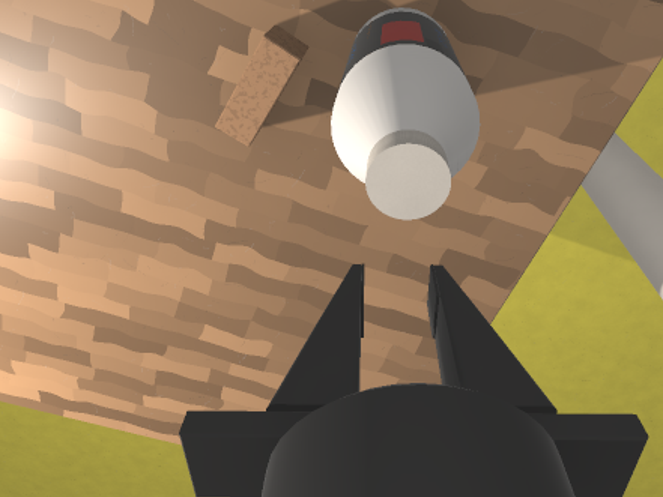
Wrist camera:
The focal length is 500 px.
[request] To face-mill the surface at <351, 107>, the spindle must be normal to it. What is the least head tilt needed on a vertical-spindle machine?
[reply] 60 deg
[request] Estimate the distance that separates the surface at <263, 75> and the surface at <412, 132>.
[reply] 6.0 inches
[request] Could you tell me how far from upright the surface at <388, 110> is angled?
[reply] 30 deg
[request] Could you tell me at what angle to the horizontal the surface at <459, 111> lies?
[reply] 60 deg
